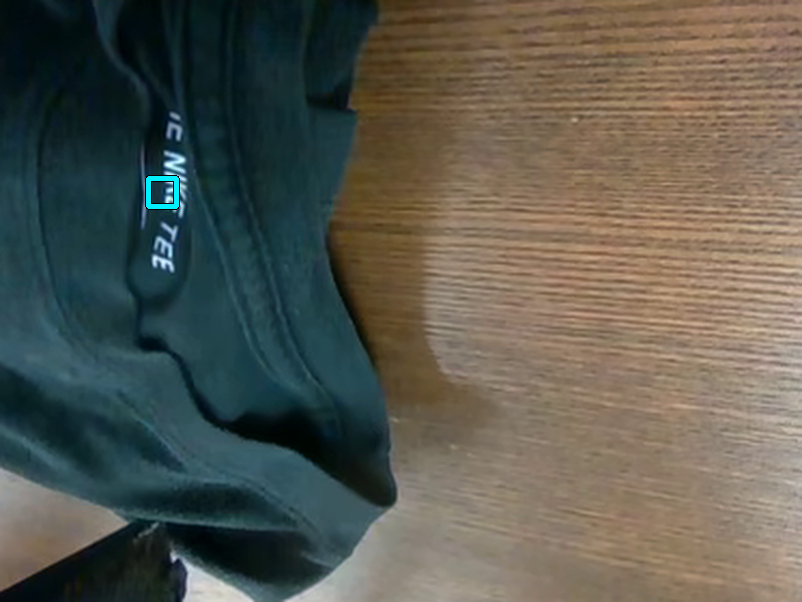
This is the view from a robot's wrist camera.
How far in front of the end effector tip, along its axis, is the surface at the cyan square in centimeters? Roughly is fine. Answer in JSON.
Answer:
{"value_cm": 8}
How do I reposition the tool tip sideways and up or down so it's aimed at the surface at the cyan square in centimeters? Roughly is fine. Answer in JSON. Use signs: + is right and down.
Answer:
{"right_cm": -7, "down_cm": -3}
